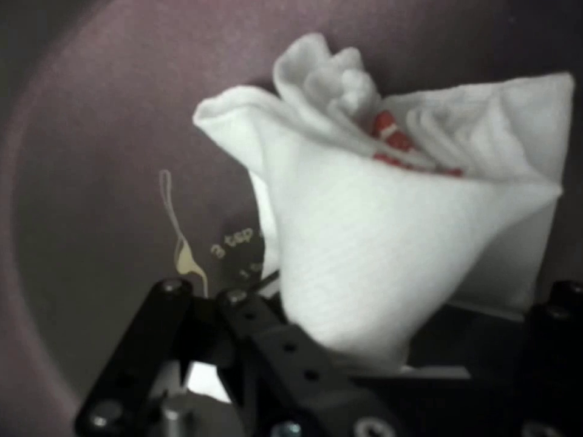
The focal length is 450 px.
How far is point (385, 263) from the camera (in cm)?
11.2
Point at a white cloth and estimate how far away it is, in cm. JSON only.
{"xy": [379, 228], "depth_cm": 11.1}
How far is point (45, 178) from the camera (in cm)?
17.7
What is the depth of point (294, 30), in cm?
13.8
